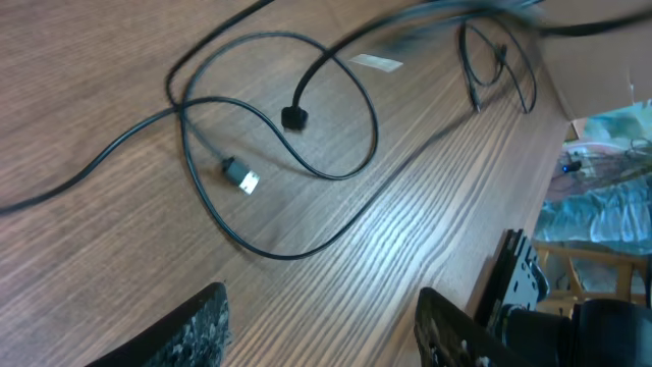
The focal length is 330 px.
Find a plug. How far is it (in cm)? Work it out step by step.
Pixel: (242, 177)
Opposite edges: (222, 162), (255, 186)
Span in pixels = sqrt((255 - 222)^2 + (186 - 162)^2) = 41 px
Physical span ≈ 3.0 cm
Depth = focal length * physical span / span in pixels = 330 * 3.0 / 41 = 24.1 cm
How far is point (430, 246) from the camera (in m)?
0.366
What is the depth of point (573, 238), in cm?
155.4
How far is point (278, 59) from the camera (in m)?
0.280
